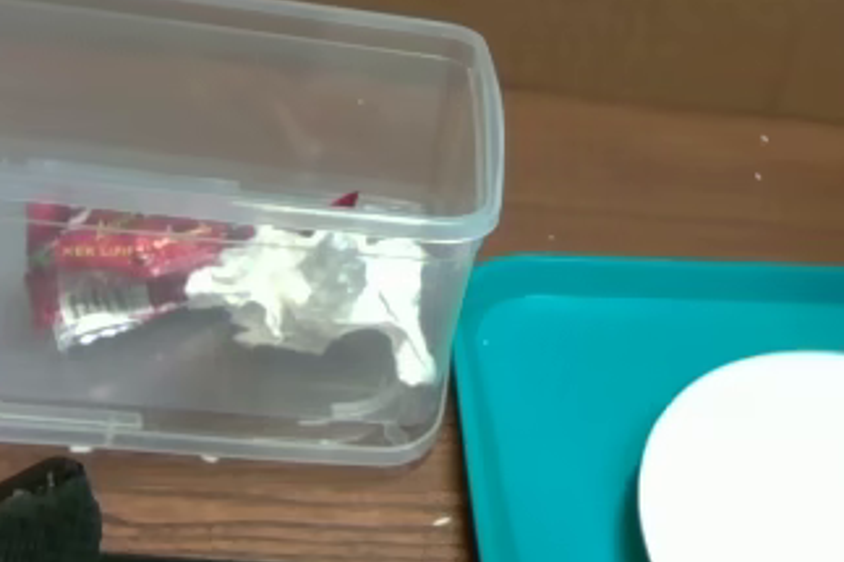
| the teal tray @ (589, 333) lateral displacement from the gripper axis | 0.037 m to the right |
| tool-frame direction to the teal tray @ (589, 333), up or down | down |
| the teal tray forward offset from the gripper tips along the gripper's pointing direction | 0.255 m |
